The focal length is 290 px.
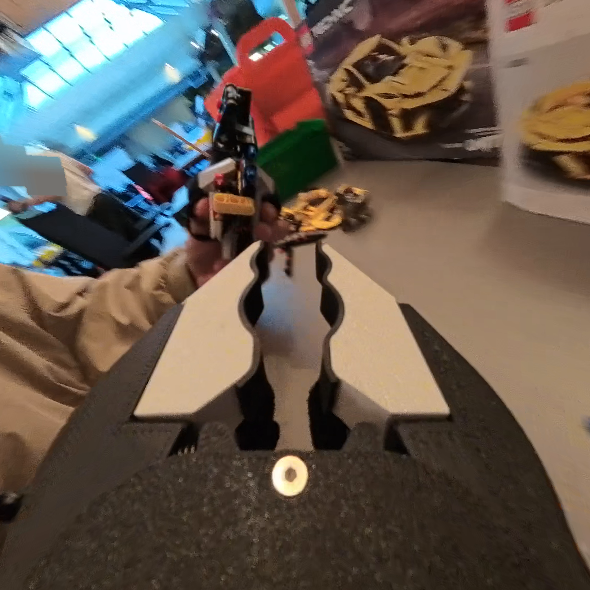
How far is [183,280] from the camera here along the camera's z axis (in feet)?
1.259

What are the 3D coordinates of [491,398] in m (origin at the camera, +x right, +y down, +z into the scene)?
(0.044, 0.023, 0.068)

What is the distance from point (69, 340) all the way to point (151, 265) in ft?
0.500

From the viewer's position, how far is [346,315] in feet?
0.296

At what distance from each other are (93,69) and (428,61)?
21.032 ft

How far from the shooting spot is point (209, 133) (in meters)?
3.173

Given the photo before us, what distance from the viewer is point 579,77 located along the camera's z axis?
0.186m

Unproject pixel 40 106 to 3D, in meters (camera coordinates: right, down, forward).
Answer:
(-4.103, -3.063, 4.476)

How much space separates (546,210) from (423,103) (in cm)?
23.6

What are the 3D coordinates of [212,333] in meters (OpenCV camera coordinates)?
(-0.024, 0.011, 0.084)

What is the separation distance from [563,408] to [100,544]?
220 mm

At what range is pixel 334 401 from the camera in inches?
2.94

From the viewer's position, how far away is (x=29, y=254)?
4.697 meters

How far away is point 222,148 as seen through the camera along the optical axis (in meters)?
0.159

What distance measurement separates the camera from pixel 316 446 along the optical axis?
22.8 centimetres

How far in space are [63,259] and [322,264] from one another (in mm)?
4029

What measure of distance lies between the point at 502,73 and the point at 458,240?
0.477 feet

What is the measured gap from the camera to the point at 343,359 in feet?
0.251
